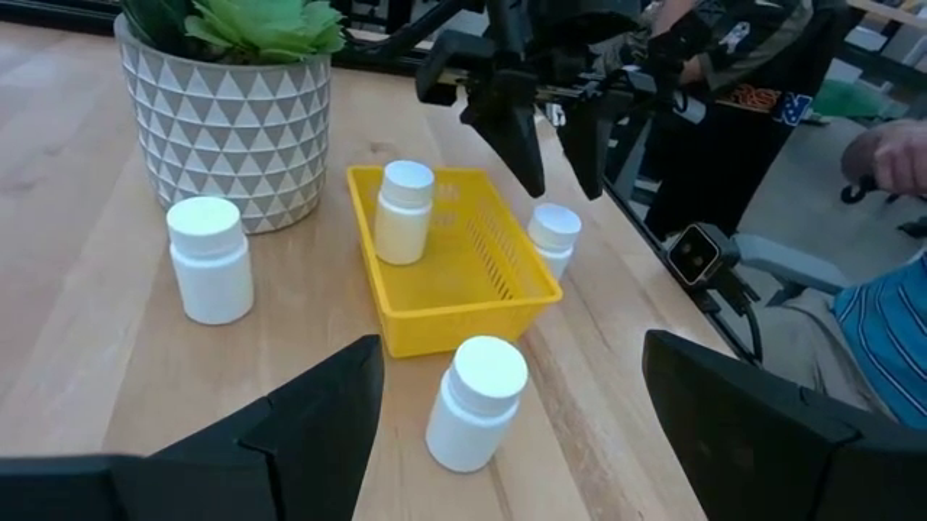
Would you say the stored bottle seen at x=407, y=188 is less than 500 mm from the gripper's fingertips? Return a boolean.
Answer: true
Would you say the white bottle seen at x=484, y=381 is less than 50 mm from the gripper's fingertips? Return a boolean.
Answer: false
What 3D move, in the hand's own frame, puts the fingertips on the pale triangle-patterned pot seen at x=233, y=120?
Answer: left: 158 mm / up: 41 mm / forward: 210 mm
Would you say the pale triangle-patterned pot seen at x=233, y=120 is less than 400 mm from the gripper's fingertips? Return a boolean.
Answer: true
